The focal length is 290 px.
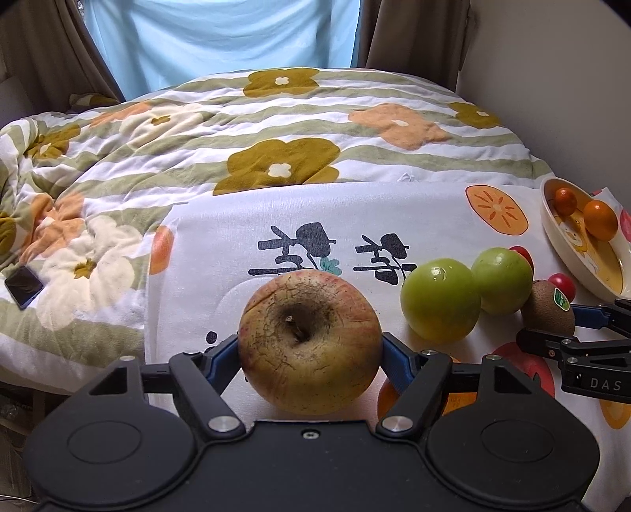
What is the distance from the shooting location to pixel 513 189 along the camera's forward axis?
0.314m

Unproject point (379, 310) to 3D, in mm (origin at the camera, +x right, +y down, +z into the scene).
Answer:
(50, 28, 208)

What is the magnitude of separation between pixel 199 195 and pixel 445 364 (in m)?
0.592

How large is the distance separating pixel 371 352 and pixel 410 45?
154.1cm

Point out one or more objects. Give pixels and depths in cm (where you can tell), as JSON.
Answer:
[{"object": "large russet-and-red apple", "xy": [310, 341], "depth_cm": 12.6}, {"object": "dark phone", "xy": [24, 286]}, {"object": "flowered quilt", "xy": [237, 130], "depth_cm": 72.1}]

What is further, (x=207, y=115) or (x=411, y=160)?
(x=207, y=115)

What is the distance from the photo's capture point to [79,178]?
2.003 ft

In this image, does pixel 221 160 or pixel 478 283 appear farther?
pixel 221 160

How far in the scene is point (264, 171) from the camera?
60.5 centimetres

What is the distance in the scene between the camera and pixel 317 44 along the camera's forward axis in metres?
1.147

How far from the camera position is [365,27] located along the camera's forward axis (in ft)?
3.332

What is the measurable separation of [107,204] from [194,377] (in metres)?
0.684

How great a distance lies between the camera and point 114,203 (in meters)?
0.566

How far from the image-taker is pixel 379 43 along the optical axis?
1042mm

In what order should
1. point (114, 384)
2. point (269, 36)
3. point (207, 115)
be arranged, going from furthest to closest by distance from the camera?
point (269, 36)
point (207, 115)
point (114, 384)

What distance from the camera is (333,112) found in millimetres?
764

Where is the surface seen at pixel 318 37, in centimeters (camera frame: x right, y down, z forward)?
(3.5, -116.8, 111.6)

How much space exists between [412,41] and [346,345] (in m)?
1.544
